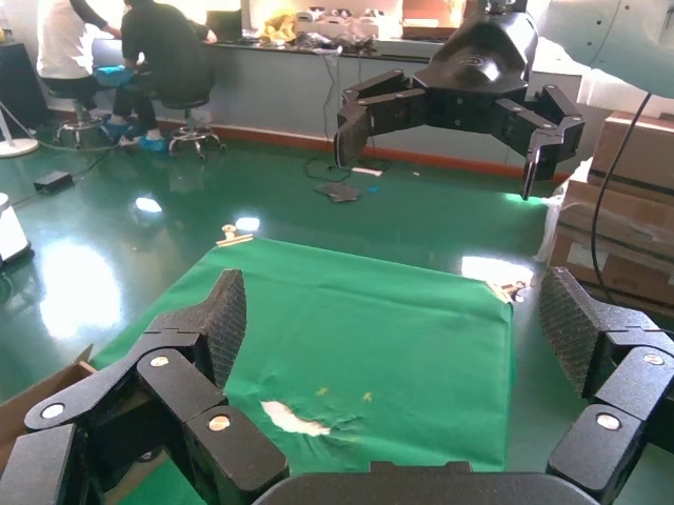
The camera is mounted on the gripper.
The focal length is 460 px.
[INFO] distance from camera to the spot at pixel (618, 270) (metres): 1.79
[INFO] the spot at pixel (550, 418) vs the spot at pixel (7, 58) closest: spot at pixel (550, 418)
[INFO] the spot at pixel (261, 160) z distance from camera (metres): 3.35
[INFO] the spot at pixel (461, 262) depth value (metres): 2.19
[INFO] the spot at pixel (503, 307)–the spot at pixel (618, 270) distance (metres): 1.32
